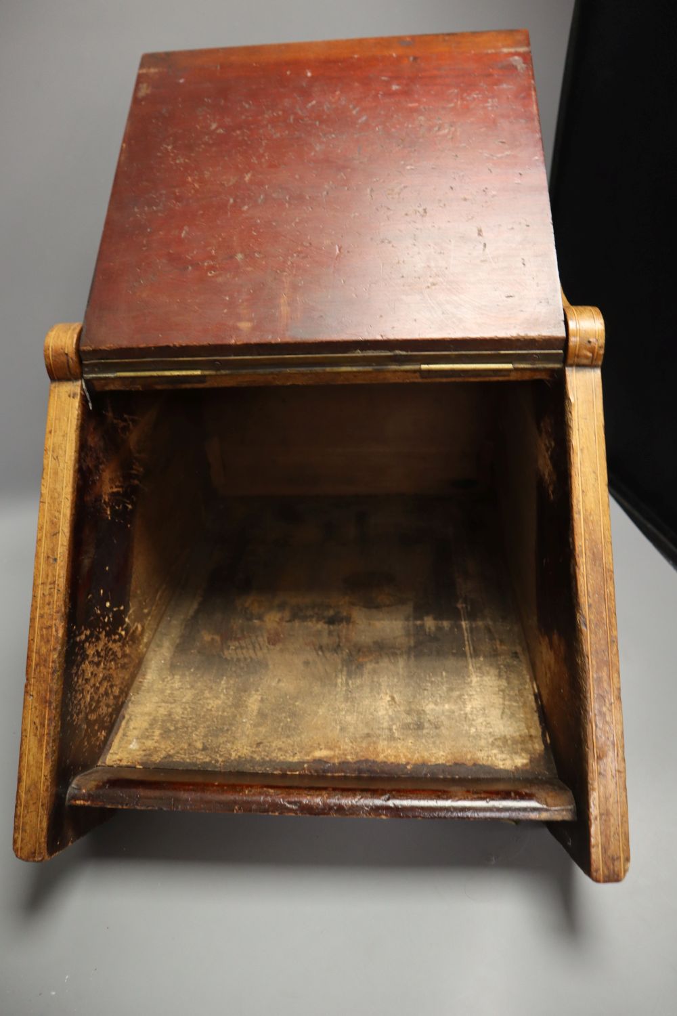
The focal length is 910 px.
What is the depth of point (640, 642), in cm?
81.7
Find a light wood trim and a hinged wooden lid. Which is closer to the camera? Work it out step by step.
Light wood trim: pixel (598, 627), depth ≈ 58.6 cm
Hinged wooden lid: pixel (328, 206), depth ≈ 65.7 cm
Compare the depths: 58.6 < 65.7
Closer to the camera: light wood trim
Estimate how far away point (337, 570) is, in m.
0.853
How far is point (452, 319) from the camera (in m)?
0.615
